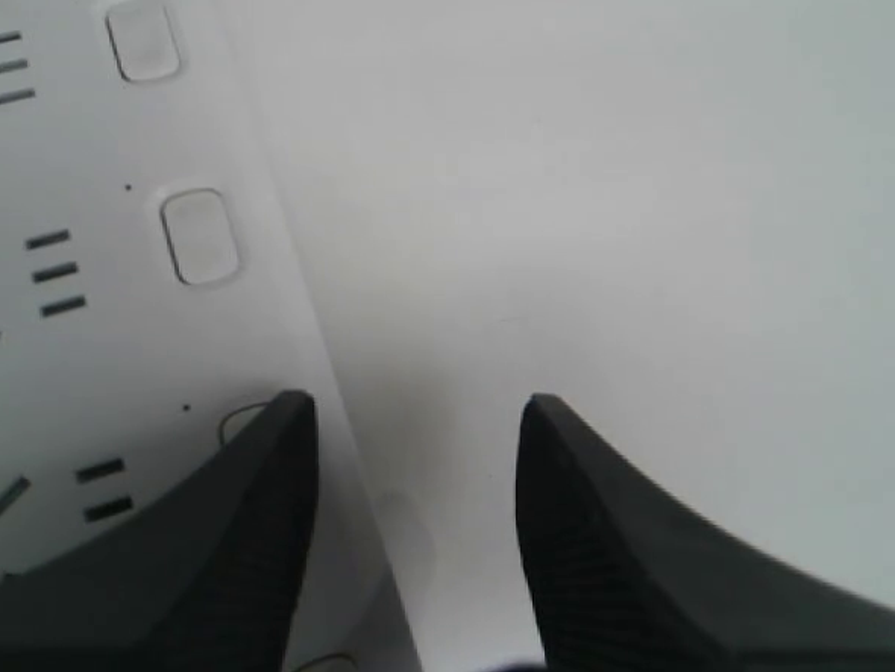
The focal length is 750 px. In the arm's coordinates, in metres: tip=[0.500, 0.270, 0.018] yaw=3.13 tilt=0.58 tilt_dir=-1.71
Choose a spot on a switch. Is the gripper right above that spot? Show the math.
Switch: at (144, 47)
Where the gripper would land: (395, 478)
Error right in the image ≈ -0.054 m
Error up in the image ≈ 0.081 m
Image right, in the arm's axes = (cos(yaw), sin(yaw)) = (cos(3.13), sin(3.13)) = (-1.000, 0.012)
Image up, in the arm's axes = (-sin(yaw), cos(yaw)) = (-0.012, -1.000)
Move = error right * image right + error up * image up = -0.054 * (-1.000, 0.012) + 0.081 * (-0.012, -1.000) = (0.053, -0.082) m
Target = tip + move = (0.500, 0.270) + (0.053, -0.082) = (0.553, 0.188) m
Distance to move = sqrt(0.053^2 + (-0.082)^2) = 0.098 m
Lined up (within 0.02 m)? 0.098 >= 0.02, so no
